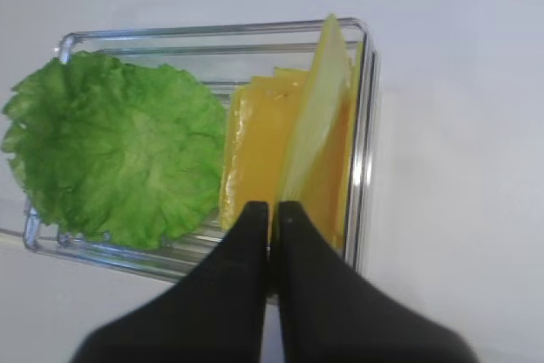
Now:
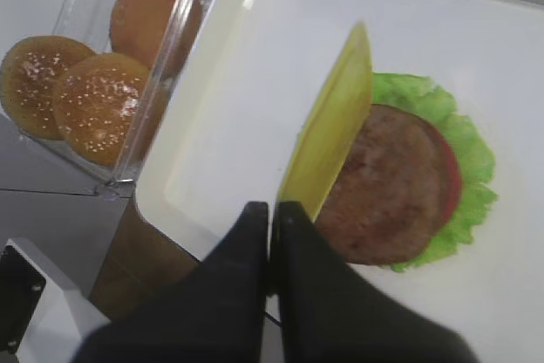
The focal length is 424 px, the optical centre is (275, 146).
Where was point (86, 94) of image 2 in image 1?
out of view
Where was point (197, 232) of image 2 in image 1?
out of view
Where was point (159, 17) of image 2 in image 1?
out of view
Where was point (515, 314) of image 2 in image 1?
out of view
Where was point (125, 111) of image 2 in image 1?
out of view
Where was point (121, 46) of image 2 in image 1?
out of view
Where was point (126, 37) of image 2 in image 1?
out of view
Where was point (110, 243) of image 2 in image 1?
out of view
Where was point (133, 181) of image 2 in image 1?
out of view
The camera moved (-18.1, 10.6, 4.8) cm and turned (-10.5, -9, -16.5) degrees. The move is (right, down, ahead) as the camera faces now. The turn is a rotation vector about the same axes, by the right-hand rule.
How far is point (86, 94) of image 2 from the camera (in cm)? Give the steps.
Same point in image 1: out of view, so can't triangulate
Depth ≈ 33.9 cm
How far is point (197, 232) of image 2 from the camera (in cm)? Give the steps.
Same point in image 1: out of view, so can't triangulate
Depth ≈ 33.4 cm
